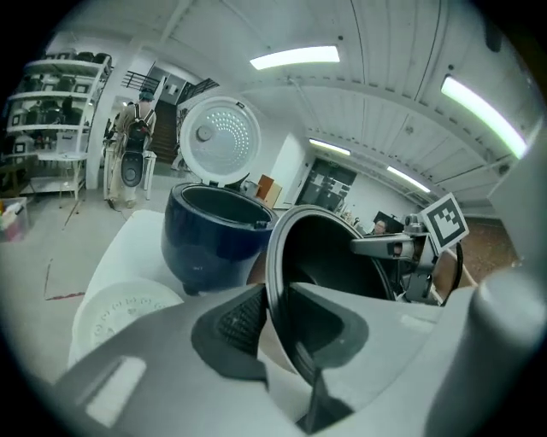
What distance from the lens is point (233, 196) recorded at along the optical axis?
39.3cm

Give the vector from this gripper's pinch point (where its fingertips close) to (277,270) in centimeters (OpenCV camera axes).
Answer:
(-0.6, -1.0, -0.3)

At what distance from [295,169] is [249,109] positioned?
4.069 metres

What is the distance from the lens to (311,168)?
4784mm

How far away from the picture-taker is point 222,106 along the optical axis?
11.20 inches

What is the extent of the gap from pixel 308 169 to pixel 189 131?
16.381 ft

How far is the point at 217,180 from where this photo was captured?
1.259 feet

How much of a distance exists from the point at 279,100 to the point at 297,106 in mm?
445

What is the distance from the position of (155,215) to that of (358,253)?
2.206 feet

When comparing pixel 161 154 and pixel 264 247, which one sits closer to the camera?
pixel 264 247

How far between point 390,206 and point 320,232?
17.421 feet

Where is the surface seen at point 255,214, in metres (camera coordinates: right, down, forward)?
(-0.059, -0.017, 0.387)

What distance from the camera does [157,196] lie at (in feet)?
6.194

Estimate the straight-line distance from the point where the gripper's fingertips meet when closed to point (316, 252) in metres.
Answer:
0.088

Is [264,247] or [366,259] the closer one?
[366,259]

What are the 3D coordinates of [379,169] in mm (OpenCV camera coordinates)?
(3245, -1590, 3210)

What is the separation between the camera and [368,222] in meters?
3.928

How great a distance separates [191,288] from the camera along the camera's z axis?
0.232 meters

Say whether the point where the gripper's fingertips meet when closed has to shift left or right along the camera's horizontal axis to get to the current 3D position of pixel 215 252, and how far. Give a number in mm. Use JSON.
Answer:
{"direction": "left", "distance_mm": 105}

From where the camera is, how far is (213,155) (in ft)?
1.142

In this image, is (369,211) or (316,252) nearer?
(316,252)

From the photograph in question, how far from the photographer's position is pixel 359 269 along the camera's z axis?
185 mm

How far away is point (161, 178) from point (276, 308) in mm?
3371

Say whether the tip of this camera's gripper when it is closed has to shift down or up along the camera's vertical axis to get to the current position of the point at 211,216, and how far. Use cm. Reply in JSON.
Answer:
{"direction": "up", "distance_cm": 6.0}

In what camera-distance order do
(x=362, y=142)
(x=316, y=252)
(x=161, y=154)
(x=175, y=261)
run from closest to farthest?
(x=316, y=252)
(x=175, y=261)
(x=362, y=142)
(x=161, y=154)

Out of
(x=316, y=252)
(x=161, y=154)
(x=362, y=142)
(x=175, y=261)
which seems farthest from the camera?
(x=161, y=154)

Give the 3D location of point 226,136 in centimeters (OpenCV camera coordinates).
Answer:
(-15.0, -25.9, 34.5)
